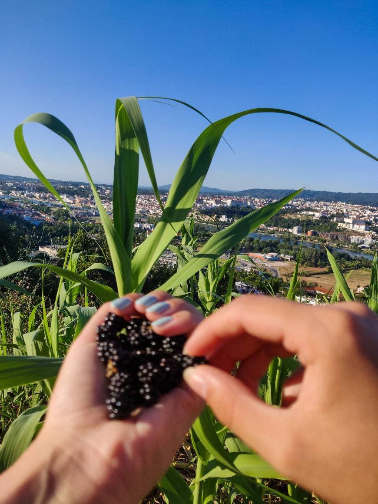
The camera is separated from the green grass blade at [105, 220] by fifty-eight centimetres.
